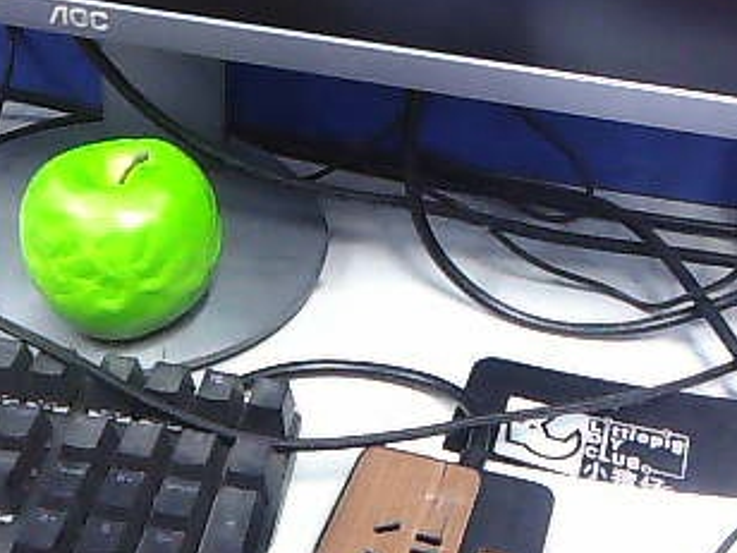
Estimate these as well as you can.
**Question:** Which way must the keyboard near (x=39, y=532) move to be centred horizontally in the photo, right or left?
**Answer:** right

**Question:** In the camera image, is the keyboard near (x=39, y=532) up or down from the green apple?
**Answer:** down

**Question:** Is the green apple too wide for the jaws at an opening of 13 cm? Return a boolean.
**Answer:** false

